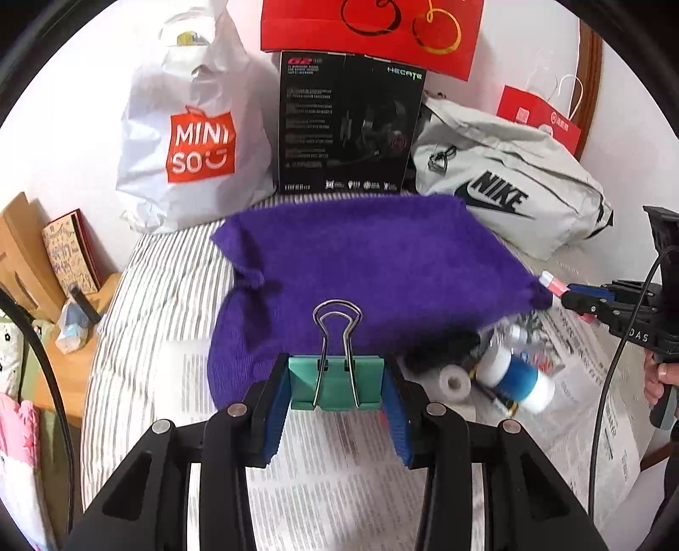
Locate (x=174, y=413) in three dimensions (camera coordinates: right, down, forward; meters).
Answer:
(-0.131, 0.097, 0.166)

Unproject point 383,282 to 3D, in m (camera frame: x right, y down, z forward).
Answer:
(0.051, -0.013, 0.276)

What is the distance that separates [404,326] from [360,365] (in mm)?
143

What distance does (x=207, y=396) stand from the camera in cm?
18.2

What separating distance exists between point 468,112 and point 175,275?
0.480m

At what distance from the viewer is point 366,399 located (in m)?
0.110

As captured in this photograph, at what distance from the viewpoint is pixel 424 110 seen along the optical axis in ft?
1.078

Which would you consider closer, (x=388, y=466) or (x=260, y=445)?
(x=260, y=445)

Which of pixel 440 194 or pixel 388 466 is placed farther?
pixel 440 194

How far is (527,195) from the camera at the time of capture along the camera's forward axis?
0.306 meters

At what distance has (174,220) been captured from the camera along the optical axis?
0.985ft

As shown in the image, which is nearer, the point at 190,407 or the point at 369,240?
the point at 190,407

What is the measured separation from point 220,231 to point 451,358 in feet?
0.902

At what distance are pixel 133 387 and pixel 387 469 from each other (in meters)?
0.231

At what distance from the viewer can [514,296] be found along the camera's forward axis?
0.234 meters

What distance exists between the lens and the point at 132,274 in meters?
0.264

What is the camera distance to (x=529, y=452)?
0.048m

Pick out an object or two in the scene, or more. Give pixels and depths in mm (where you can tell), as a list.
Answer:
- black headset box [348, 123]: 320 mm
- teal binder clip [335, 383]: 109 mm
- wooden bedside stand [63, 352]
- white Miniso bag [191, 126]: 214 mm
- red bag [374, 30]
